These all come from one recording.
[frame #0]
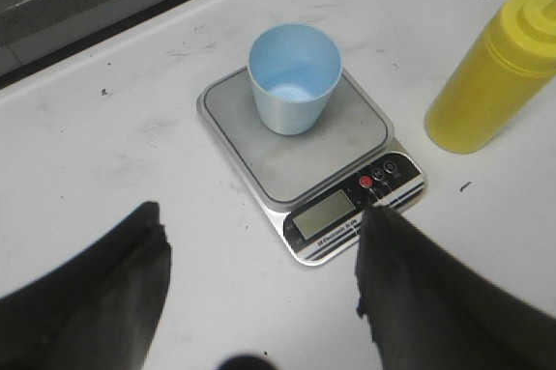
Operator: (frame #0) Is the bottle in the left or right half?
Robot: Right.
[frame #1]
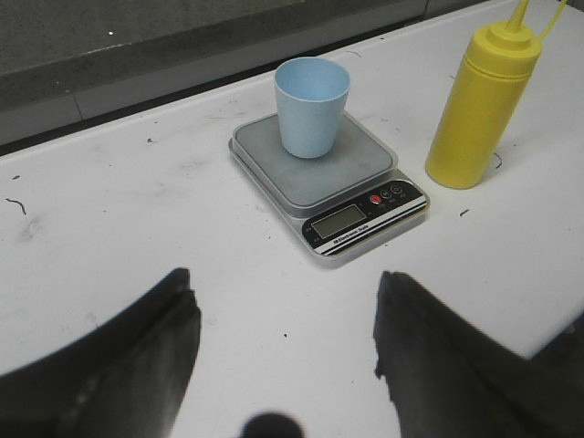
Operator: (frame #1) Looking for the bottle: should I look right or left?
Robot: Right.
